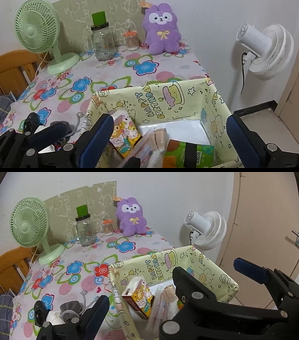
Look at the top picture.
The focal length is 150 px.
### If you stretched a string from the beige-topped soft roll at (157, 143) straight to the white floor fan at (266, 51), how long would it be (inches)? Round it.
They're about 24 inches apart.

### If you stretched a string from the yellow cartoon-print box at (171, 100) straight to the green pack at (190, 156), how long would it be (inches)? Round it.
They're about 4 inches apart.

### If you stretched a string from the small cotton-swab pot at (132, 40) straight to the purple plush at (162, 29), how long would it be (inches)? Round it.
They're about 5 inches apart.

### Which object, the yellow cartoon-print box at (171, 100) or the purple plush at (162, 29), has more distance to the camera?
the purple plush

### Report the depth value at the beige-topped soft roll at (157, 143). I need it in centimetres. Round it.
Maybe 20 centimetres.

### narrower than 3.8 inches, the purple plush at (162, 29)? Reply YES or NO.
NO

